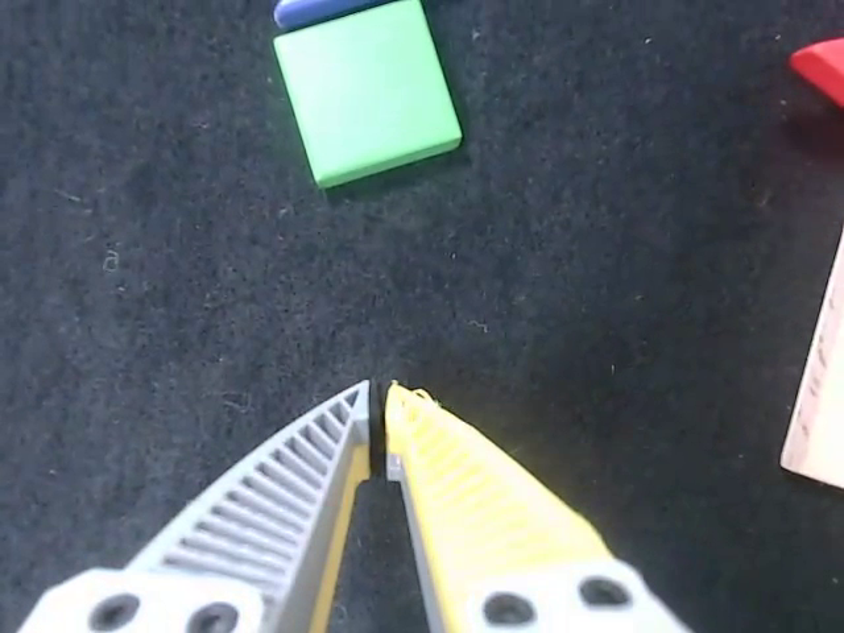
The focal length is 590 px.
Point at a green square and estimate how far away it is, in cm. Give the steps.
Location: (367, 90)
Opposite edges: (294, 115), (441, 69)
Size in pixels = sqrt((441 - 294)^2 + (115 - 69)^2) = 154 px
Actual size: about 3.9 cm
Depth = focal length * actual size / size in pixels = 590 * 3.9 / 154 = 14.9 cm
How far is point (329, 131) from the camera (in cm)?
14.9
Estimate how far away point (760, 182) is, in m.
0.156
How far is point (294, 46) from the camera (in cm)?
15.0
